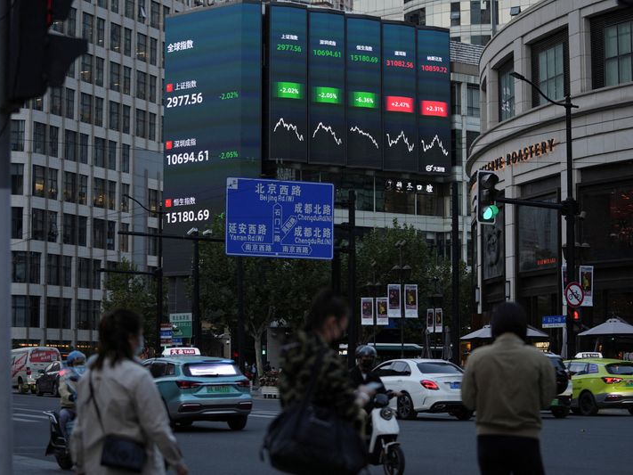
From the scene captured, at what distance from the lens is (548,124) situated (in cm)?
4777

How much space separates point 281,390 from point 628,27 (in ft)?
133

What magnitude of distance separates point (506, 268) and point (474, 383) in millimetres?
44583

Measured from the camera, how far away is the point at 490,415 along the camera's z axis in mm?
7588

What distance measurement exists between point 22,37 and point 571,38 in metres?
41.6

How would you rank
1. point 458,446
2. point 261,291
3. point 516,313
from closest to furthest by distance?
1. point 516,313
2. point 458,446
3. point 261,291

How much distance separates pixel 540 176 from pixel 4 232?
4321cm

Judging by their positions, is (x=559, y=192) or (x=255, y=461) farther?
(x=559, y=192)

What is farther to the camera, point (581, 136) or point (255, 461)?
point (581, 136)

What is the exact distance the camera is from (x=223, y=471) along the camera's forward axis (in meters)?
15.9

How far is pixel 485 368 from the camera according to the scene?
771 centimetres

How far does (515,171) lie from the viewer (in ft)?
168

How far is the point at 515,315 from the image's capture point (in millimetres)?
7832

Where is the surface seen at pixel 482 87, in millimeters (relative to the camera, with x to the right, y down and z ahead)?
(8020, -7245, 58764)

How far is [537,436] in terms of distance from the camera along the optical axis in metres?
7.57

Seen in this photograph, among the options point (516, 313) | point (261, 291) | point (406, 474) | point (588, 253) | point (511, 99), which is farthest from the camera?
point (261, 291)

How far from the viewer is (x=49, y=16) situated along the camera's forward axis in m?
7.52

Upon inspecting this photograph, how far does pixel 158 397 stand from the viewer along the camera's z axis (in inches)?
269

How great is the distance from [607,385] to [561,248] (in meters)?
17.6

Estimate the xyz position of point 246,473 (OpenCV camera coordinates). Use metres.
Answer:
(-0.91, 3.04, 15.61)

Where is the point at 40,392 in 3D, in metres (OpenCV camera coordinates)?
(-11.89, 6.68, 52.11)

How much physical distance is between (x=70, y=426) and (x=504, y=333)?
29.9 ft
